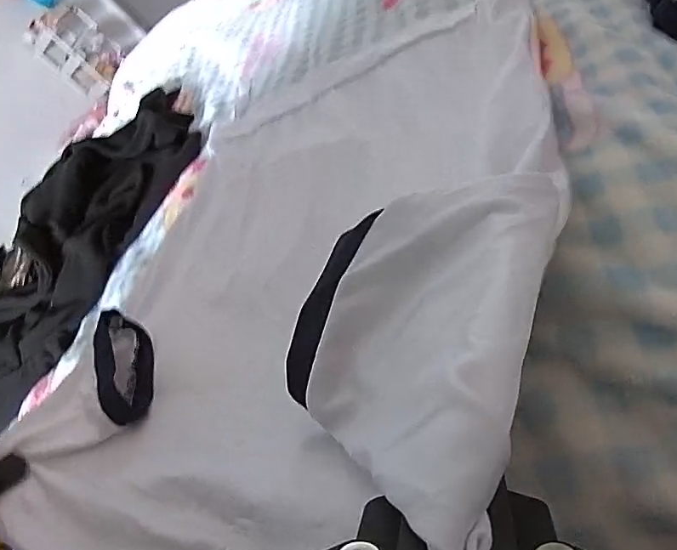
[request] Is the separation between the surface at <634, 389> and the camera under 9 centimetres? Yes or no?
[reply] No.
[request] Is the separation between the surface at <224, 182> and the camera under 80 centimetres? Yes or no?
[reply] Yes.
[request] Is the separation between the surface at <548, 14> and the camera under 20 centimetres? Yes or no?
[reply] No.
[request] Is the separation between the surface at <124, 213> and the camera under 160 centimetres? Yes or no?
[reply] Yes.
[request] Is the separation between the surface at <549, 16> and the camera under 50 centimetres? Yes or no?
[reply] Yes.
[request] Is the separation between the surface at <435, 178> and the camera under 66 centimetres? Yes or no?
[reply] Yes.
